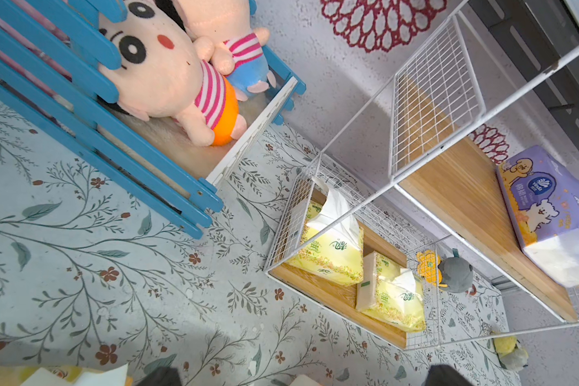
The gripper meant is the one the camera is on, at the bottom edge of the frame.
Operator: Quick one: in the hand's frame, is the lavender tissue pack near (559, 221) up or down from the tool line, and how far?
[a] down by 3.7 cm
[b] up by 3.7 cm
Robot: [a]
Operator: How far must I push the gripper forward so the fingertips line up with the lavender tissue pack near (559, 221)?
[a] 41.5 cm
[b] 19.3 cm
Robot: [b]
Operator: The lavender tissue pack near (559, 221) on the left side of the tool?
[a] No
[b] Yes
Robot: [a]
